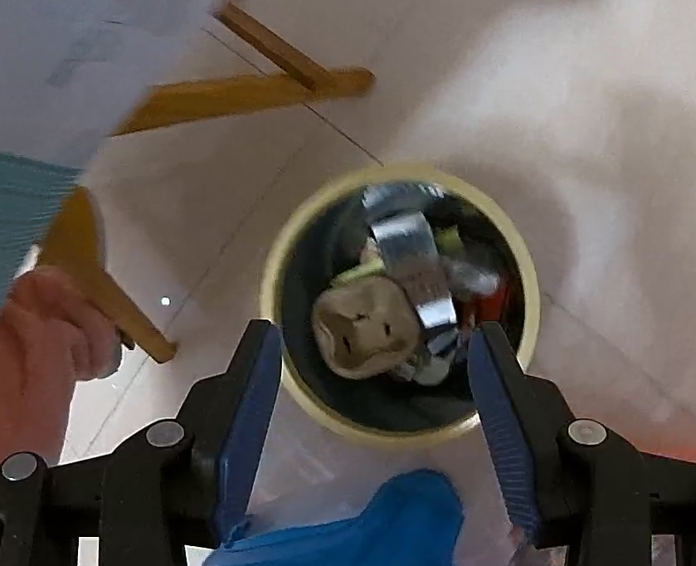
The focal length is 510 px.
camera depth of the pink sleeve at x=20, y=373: 18.8 inches
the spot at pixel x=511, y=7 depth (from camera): 26.5 inches
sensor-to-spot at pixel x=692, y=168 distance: 23.7 inches
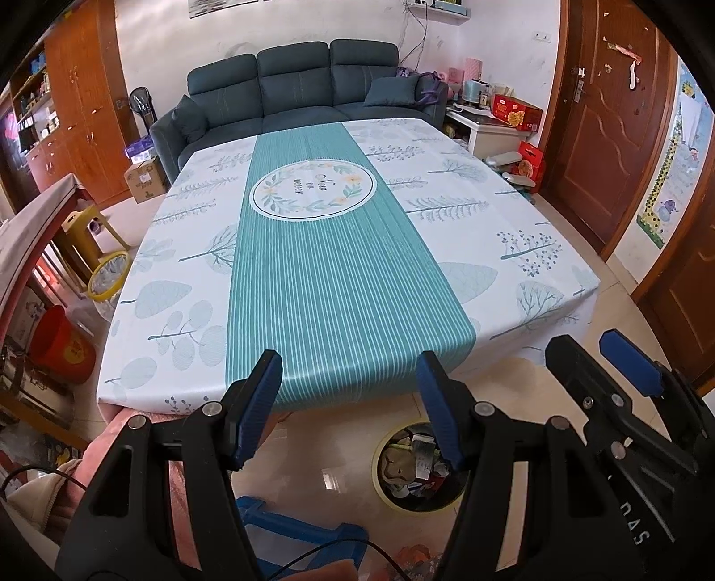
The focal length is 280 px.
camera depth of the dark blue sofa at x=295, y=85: 70.3 inches
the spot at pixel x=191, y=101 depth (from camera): 60.9 inches
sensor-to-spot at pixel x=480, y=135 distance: 66.6 inches
